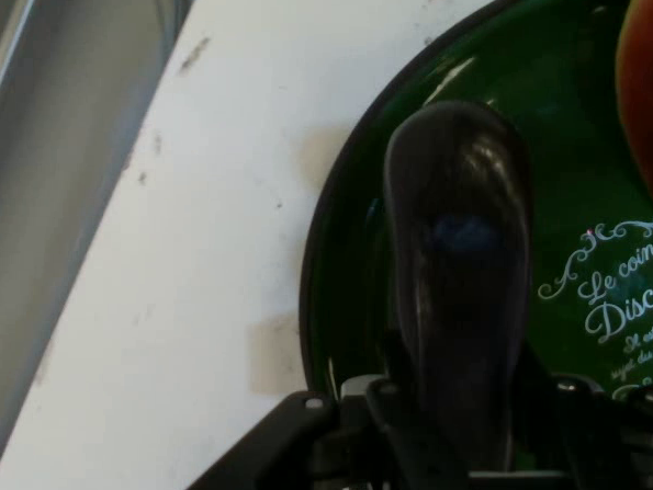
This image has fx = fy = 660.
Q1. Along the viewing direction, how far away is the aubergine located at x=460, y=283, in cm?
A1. around 15.0cm

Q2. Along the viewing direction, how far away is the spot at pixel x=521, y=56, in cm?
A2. around 22.5cm

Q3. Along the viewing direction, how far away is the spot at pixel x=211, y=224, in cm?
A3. around 28.2cm

